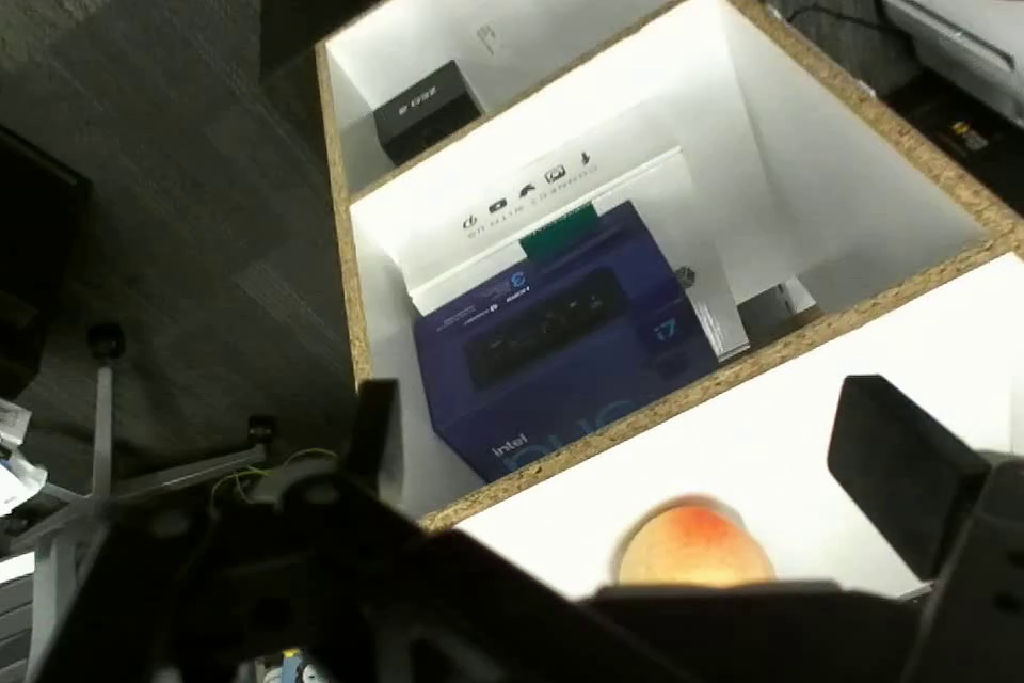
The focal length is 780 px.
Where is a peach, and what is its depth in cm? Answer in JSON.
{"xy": [691, 548], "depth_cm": 35.9}
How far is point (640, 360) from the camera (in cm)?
46.8
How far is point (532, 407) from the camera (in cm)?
48.1
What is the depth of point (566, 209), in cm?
53.4
